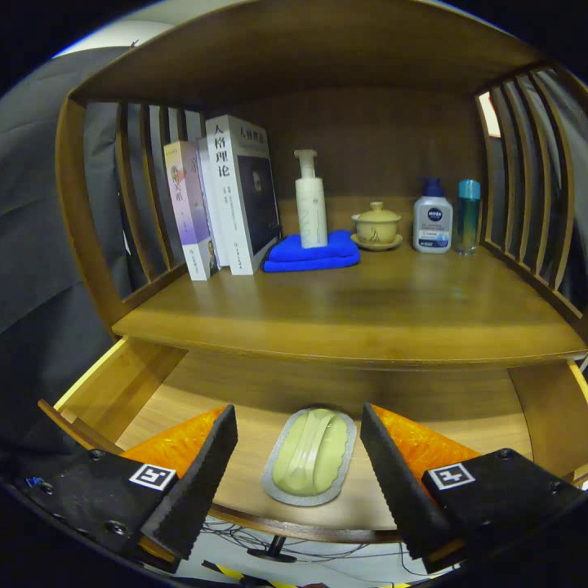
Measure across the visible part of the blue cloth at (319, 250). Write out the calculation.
Actual span ≈ 12.7 cm
Opposite edges: (266, 256), (356, 247)
Span in the image = √((356 − 266)² + (256 − 247)²) = 90 px
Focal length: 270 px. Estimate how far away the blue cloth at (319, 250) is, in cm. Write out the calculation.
Distance = focal length × actual span ÷ span in the image = 270 × 12.7 ÷ 90 = 38.1 cm
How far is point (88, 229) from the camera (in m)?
0.22
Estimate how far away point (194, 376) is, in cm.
34.4
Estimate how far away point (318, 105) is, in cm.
36.0
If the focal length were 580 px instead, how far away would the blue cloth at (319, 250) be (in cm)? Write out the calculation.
Distance = focal length × actual span ÷ span in the image = 580 × 12.7 ÷ 90 = 81.8 cm
